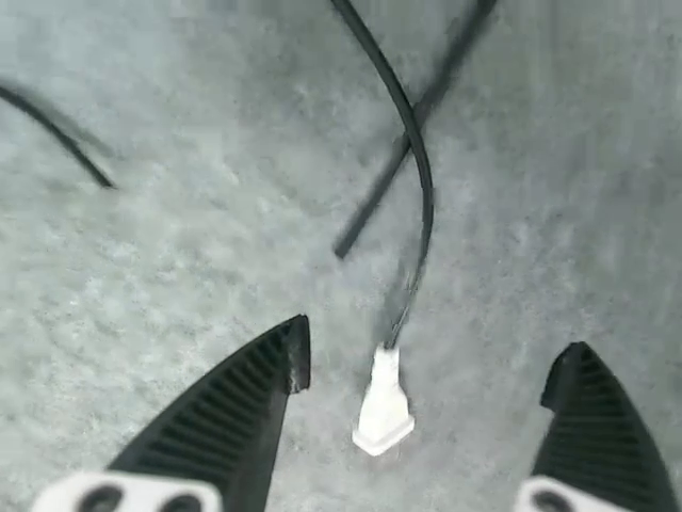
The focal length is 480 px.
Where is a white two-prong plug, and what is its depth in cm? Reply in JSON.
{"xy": [383, 413], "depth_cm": 19.9}
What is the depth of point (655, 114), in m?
0.150
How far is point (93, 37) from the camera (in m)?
0.164
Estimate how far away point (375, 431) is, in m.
0.203
